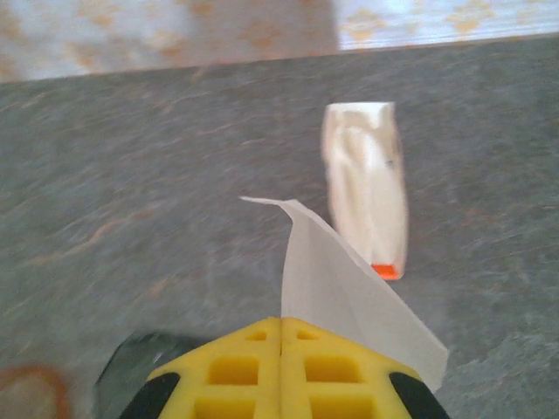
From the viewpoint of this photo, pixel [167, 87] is 52 centimeters away.
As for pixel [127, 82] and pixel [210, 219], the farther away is pixel [127, 82].
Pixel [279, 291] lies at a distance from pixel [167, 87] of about 36 centimeters.
